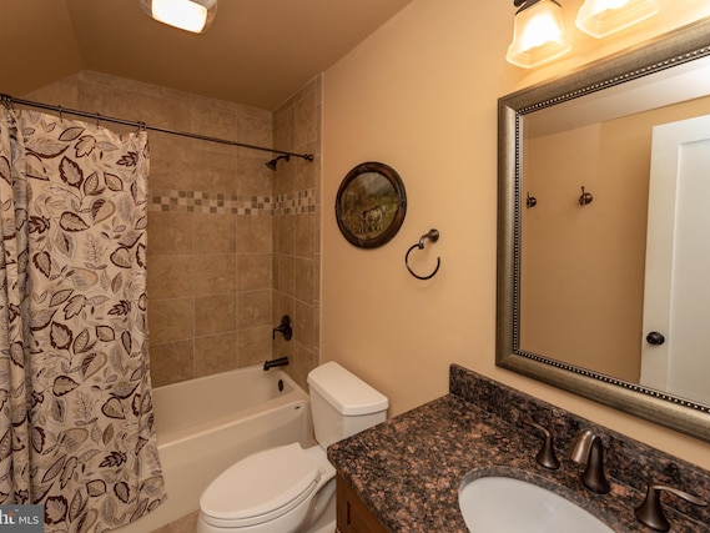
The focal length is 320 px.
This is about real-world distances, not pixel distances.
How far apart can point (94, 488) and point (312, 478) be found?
106cm

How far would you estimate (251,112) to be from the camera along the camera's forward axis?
2475mm

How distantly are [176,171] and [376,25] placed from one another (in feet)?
5.23

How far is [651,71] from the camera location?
72 centimetres

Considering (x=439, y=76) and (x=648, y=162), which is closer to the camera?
(x=648, y=162)

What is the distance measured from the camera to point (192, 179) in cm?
228

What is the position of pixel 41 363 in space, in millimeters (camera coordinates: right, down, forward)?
(-1314, 408, 1354)

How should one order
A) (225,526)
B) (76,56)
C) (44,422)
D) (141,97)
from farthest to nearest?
(141,97)
(76,56)
(44,422)
(225,526)

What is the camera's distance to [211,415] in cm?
241

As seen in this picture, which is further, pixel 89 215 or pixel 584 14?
pixel 89 215

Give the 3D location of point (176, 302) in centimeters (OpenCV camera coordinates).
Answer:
(-126, 25, 227)

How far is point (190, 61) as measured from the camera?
1.83 meters

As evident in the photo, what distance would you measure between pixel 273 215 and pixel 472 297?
74.6 inches

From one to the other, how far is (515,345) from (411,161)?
32.0 inches

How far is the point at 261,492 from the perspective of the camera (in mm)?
1232

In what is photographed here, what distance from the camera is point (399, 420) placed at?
1.04 meters

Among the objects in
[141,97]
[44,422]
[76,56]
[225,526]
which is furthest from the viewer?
[141,97]

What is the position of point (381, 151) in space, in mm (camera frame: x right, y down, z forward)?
(123, -538, 1503)

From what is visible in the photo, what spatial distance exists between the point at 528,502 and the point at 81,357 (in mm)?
1788

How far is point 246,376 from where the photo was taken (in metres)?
2.53

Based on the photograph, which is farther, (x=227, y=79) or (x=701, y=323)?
(x=227, y=79)

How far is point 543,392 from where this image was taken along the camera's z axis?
94cm

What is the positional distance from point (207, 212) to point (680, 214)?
244 centimetres
